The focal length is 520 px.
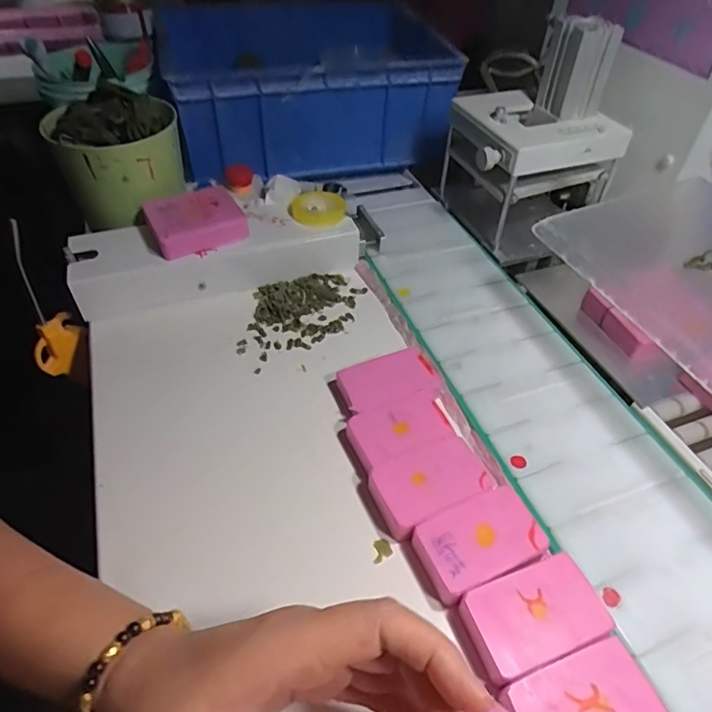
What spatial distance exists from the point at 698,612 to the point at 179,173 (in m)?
0.561

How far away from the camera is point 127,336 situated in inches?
18.41

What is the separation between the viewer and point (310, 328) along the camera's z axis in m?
0.459

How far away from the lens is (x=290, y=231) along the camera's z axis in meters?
0.487

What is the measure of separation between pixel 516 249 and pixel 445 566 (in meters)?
0.355

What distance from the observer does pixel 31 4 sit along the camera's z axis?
0.843 meters

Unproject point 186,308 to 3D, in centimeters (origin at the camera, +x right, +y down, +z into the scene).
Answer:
(-15.7, -4.5, 48.5)

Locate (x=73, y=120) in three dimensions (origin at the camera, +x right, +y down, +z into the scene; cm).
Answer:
(-23.1, -19.3, 42.8)

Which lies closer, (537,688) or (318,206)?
(537,688)

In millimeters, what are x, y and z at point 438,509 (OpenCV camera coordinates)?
(50, 94, 319)

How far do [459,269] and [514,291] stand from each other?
0.058m

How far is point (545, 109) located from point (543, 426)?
0.335 meters

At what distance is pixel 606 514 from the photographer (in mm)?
333

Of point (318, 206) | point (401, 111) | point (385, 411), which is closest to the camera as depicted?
point (385, 411)

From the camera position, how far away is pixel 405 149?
0.669m

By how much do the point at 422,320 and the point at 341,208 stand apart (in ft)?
0.468

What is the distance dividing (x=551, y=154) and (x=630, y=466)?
0.285 m

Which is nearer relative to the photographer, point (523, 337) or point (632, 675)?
point (632, 675)

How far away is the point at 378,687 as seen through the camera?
22.6cm

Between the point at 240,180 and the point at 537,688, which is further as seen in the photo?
the point at 240,180

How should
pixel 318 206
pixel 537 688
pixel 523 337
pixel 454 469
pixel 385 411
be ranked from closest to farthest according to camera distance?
pixel 537 688
pixel 454 469
pixel 385 411
pixel 523 337
pixel 318 206

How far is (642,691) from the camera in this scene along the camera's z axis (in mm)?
256

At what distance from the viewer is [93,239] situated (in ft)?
1.541
